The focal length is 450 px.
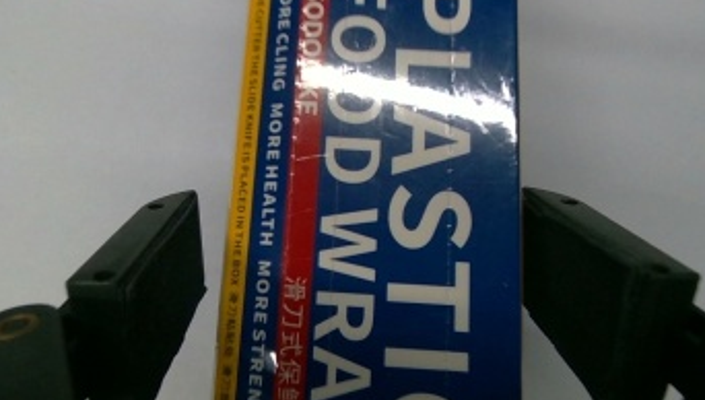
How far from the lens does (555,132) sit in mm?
146

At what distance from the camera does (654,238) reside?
0.467ft

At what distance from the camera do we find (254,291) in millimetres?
79

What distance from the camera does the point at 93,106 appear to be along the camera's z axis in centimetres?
14.6

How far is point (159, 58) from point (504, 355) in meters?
0.14

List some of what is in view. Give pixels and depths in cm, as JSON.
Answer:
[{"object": "box", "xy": [388, 194], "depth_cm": 8.1}]

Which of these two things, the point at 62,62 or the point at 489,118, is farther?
the point at 62,62

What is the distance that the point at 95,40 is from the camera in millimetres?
149

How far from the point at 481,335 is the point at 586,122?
0.10m

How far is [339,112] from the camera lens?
84mm

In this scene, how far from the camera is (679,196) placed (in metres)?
0.14

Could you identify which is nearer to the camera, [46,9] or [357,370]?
[357,370]

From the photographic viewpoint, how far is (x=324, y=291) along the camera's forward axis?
0.258ft

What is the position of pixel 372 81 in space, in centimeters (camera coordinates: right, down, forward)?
(0.4, -2.2, 8.4)

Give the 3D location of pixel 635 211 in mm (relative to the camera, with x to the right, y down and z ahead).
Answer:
(86, 3, 143)

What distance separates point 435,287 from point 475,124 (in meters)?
0.03

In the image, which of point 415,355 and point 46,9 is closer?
point 415,355

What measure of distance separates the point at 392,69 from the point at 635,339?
0.06 meters
